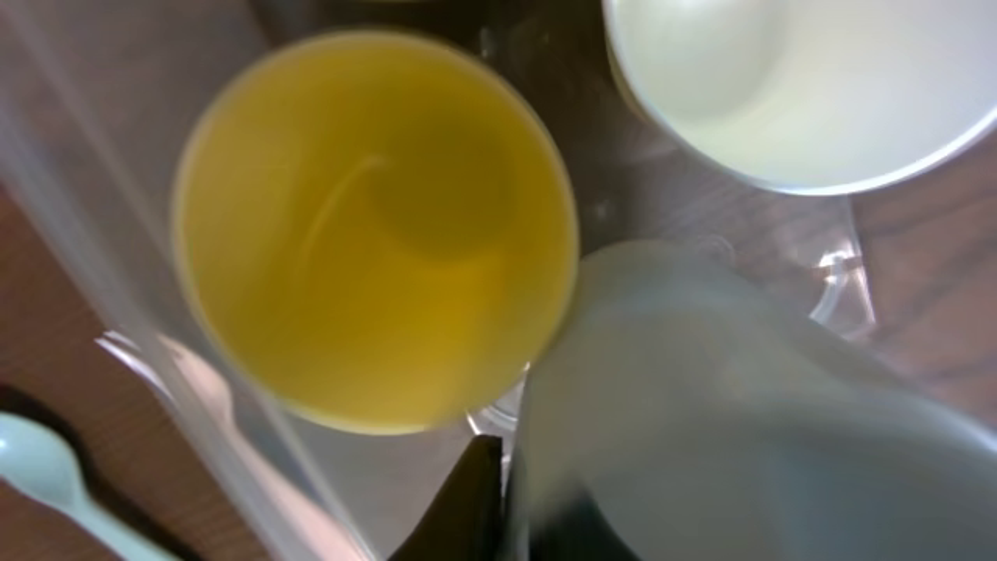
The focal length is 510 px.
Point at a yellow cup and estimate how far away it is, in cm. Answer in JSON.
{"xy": [362, 334], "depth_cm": 11.3}
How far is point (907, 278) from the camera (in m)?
0.184
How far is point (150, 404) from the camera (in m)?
0.210
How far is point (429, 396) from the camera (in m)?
0.105
